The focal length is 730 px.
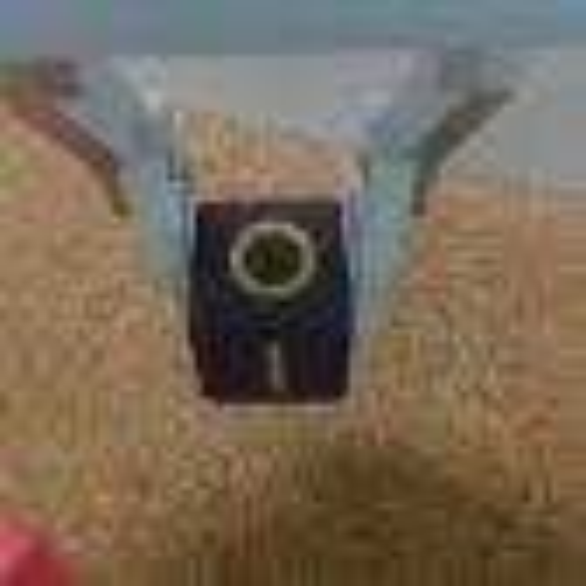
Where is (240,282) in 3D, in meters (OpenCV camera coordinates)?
(-0.014, -0.003, 0.167)

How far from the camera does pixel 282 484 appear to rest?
232mm

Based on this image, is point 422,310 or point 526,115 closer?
point 422,310

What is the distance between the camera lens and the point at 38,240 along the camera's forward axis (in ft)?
1.011

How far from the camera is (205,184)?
33.6 cm

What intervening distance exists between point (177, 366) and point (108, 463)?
0.141 ft

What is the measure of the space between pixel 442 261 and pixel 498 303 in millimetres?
30

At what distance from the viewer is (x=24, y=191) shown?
1.083ft

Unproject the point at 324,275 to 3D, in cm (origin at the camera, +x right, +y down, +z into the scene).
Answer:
(0.6, -0.4, 16.8)

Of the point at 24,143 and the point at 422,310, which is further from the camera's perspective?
the point at 24,143

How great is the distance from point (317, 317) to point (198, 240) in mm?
34

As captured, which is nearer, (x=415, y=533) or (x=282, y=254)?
(x=282, y=254)

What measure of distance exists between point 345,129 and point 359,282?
21.1 cm

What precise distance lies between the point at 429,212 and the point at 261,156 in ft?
0.279

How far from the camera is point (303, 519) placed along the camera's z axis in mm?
224

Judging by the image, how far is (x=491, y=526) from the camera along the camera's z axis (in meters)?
0.223

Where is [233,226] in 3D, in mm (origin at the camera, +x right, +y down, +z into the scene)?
(-16, -16, 174)

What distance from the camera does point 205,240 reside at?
0.565ft

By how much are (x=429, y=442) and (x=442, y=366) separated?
3.3 cm

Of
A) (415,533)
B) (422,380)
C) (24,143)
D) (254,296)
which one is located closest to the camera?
(254,296)

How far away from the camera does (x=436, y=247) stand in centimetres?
30.8

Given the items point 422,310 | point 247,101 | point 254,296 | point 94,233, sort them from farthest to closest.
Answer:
point 247,101 → point 94,233 → point 422,310 → point 254,296

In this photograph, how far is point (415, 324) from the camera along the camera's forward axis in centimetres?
27.8
